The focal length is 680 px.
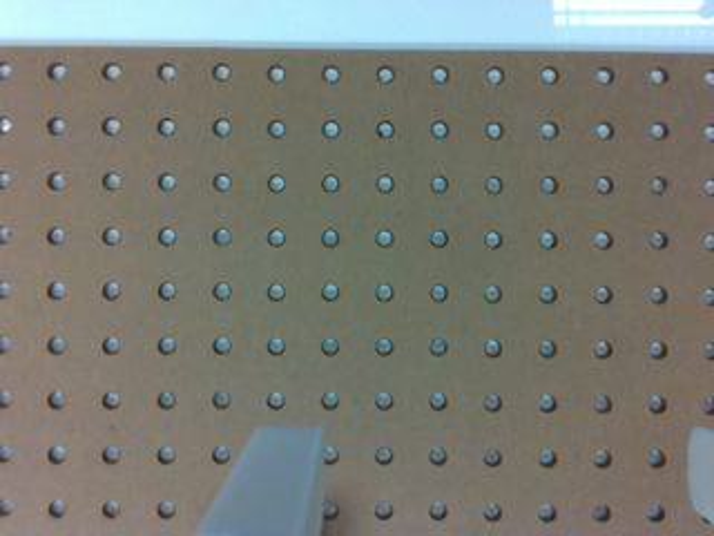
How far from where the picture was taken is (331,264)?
363 millimetres

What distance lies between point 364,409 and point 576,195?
15.9cm

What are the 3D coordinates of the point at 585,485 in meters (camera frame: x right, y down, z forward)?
(0.120, 0.116, 0.365)

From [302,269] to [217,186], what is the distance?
0.06m

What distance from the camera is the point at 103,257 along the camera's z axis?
0.36 m

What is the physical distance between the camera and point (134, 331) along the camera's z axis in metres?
0.36

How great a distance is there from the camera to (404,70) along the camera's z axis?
0.36m

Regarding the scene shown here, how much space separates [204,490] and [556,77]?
0.941 feet

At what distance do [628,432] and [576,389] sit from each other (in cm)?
3.5

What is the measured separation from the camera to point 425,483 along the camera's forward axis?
1.195 feet

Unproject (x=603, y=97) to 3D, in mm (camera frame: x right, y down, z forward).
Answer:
(129, -89, 363)

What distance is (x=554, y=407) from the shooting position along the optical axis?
1.194 feet

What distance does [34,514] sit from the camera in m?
0.36

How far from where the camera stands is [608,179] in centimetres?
36.2

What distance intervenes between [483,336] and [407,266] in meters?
0.06

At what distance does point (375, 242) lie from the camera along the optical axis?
363 millimetres

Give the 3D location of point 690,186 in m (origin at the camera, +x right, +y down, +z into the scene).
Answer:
(0.175, -0.042, 0.363)

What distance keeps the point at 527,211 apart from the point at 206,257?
0.17 m
